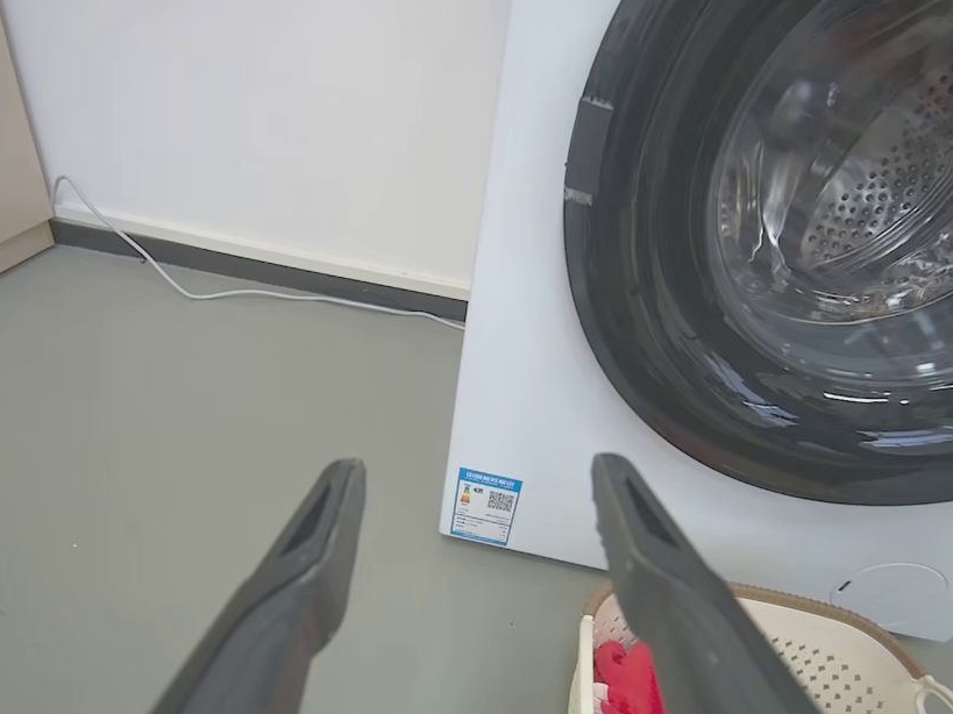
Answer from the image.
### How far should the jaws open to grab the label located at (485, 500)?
about 68 mm

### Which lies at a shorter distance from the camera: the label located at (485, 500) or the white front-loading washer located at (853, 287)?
the white front-loading washer

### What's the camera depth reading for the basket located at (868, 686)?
about 476 mm

